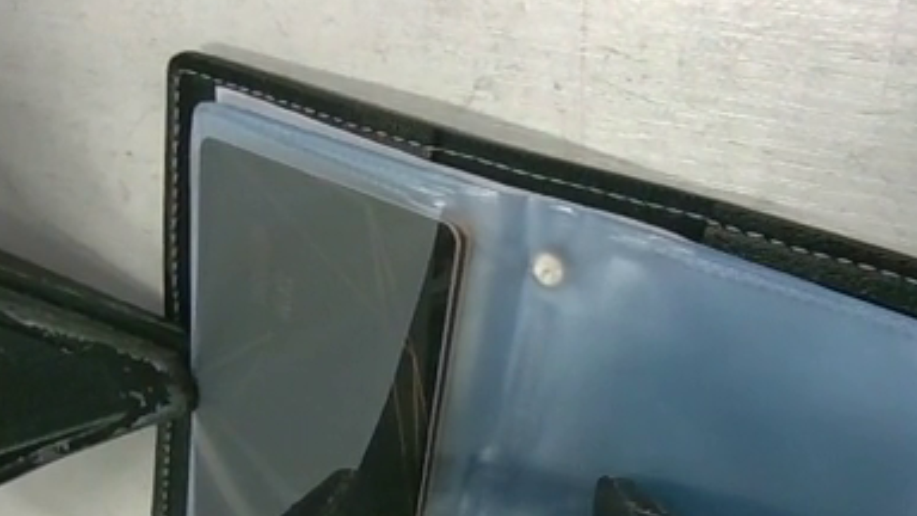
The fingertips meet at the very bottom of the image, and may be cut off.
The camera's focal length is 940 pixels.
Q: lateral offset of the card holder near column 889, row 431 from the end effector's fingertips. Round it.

6 cm to the right

